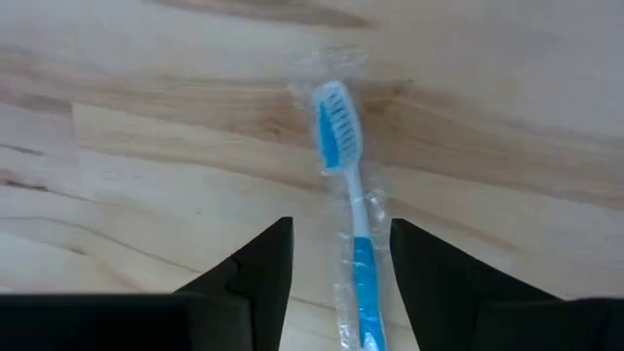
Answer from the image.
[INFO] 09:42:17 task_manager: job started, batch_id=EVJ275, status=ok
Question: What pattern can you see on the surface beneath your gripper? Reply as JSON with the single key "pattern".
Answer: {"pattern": "wood grain"}

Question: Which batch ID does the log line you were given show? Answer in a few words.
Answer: Batch ID EVJ275

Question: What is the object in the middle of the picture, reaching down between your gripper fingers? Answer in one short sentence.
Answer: It is a toothbrush in a clear plastic wrapper.

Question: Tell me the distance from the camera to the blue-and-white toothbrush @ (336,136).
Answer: around 11.8 centimeters

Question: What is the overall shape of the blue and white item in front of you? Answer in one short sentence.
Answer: It is long and thin.

